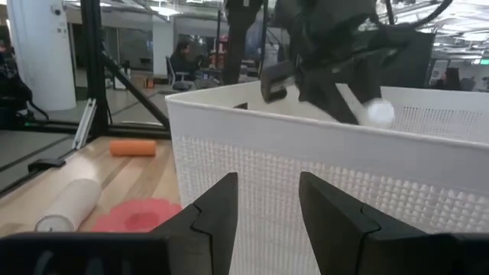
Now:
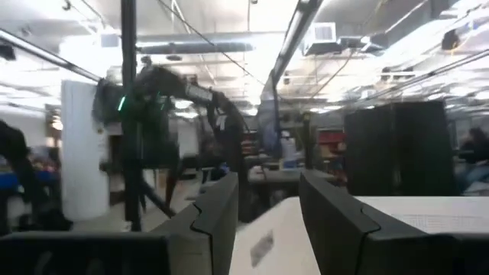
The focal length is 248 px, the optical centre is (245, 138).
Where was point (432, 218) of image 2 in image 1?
[405, 112]
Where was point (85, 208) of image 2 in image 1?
[49, 99]
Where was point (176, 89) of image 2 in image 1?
moved
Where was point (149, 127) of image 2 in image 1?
moved
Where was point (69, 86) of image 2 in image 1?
out of view
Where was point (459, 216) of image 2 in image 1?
[431, 112]
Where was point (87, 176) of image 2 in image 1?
[47, 65]
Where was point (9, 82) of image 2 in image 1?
out of view
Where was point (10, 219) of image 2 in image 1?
out of view
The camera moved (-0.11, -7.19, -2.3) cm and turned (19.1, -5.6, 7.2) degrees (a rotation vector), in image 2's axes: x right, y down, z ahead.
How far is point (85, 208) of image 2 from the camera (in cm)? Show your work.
Match in image 1: (49, 99)
Lens distortion: small
Corrected for the turn = (49, 99) rotated by (-19.1, 5.6, -7.2) degrees = (84, 205)
Disparity in y = 205 − 208 = -3 px, too small to triangulate
Estimated depth ≈ 387.9 cm
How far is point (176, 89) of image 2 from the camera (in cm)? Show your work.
Match in image 1: it moved, so can't triangulate
Estimated depth ≈ 50.9 cm
